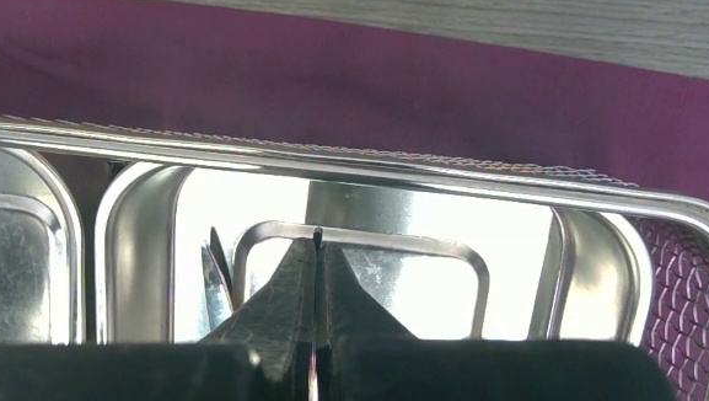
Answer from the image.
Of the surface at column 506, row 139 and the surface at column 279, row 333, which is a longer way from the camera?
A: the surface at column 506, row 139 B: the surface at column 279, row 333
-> A
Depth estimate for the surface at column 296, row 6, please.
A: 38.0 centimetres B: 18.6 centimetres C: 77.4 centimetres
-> B
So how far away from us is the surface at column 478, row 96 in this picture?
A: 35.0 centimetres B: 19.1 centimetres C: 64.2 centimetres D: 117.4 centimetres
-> B
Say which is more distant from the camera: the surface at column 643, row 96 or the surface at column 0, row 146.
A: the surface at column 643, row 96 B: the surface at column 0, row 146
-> A
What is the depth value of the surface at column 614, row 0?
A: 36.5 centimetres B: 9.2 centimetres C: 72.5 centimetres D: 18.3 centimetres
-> D
